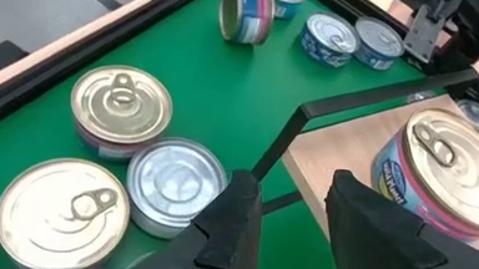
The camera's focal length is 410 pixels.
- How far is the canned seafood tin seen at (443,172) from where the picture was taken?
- Approx. 24.0 centimeters.
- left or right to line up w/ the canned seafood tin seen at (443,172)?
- Right.
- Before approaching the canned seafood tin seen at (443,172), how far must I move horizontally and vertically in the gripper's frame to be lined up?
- 10.2 centimeters right, 5.5 centimeters down.
